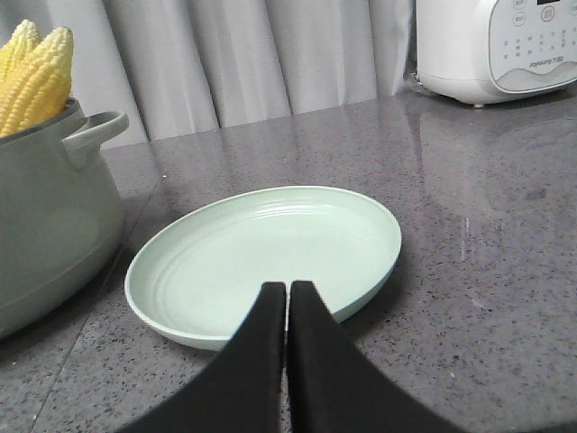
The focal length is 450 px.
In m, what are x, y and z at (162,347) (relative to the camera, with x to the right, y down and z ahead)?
(-0.080, 0.092, 0.289)

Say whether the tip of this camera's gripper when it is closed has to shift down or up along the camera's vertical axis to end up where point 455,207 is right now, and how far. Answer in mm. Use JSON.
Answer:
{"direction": "up", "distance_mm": 28}

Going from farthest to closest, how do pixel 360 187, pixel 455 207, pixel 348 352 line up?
1. pixel 360 187
2. pixel 455 207
3. pixel 348 352

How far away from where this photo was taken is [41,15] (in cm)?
70.1

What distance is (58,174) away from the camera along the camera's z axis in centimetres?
31.8

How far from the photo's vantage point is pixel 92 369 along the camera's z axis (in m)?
0.284

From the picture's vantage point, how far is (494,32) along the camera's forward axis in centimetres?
55.4

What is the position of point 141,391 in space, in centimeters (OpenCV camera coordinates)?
(-8.4, 10.7, 25.9)

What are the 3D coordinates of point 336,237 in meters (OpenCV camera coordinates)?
(0.039, 0.027, 0.358)

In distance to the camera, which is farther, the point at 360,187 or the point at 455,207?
the point at 360,187

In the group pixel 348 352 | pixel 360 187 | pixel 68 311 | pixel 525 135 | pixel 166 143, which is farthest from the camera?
pixel 166 143

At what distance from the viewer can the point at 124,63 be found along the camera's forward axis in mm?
740

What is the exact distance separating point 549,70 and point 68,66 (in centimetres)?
55.7

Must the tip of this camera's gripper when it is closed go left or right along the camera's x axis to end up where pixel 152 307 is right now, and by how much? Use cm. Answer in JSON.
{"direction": "left", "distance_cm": 9.2}

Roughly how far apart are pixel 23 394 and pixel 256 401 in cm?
27.4

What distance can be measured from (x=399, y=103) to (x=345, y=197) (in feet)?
1.345

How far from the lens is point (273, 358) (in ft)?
0.263

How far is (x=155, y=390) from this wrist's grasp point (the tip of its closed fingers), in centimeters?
17.4

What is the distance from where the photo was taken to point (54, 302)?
32.5cm

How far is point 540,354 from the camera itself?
23.6cm

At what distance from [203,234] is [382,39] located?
53.0 centimetres

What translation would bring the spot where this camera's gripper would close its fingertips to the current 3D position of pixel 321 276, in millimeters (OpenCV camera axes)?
(24, 21, 198)

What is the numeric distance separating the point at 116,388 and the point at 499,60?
0.556 m

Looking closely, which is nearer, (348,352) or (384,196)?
(348,352)

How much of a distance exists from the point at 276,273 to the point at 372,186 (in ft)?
0.574

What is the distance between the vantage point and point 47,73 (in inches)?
13.17

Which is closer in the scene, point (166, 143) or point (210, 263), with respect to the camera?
point (210, 263)
